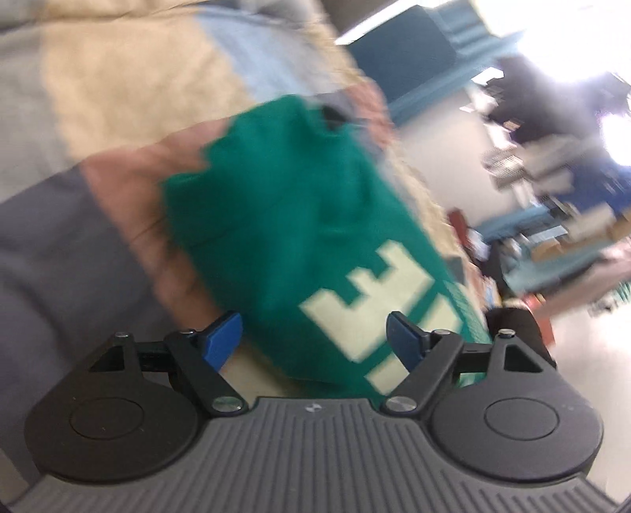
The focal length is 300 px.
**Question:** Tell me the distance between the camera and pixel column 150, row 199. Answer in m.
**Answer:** The scene depth at pixel column 150, row 199 is 0.199 meters.

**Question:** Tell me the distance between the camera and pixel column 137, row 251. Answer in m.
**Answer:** The scene depth at pixel column 137, row 251 is 0.180 meters.

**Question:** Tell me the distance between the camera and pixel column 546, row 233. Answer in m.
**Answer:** The scene depth at pixel column 546, row 233 is 1.390 meters.

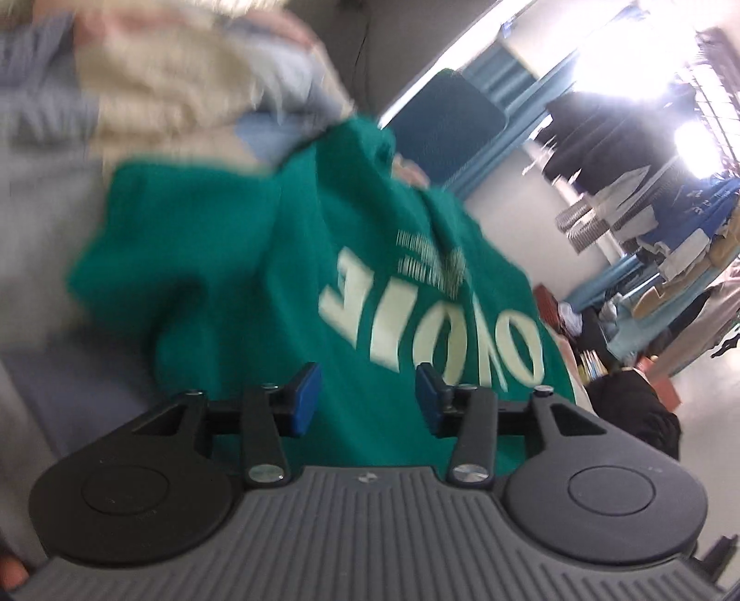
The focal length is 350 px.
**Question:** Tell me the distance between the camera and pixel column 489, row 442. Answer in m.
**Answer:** The scene depth at pixel column 489, row 442 is 0.071 meters.

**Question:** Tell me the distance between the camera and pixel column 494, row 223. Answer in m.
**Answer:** The scene depth at pixel column 494, row 223 is 2.364 meters.

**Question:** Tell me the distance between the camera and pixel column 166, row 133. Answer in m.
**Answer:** The scene depth at pixel column 166, row 133 is 0.307 meters.

